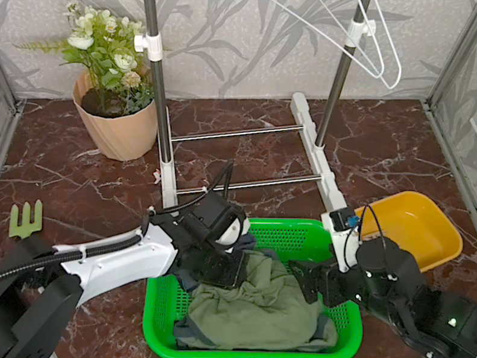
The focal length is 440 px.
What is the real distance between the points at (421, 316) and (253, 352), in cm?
29.1
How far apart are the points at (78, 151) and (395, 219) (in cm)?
76.7
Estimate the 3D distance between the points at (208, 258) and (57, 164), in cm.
53.8
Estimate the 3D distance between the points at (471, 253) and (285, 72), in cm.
60.8
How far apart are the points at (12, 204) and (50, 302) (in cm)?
64.2
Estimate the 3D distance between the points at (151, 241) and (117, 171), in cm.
51.2
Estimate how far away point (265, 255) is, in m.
0.853
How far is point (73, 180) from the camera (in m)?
1.066
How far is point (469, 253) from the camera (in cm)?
94.8
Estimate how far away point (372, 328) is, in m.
0.850
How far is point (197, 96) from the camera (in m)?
1.251
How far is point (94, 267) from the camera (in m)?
0.505
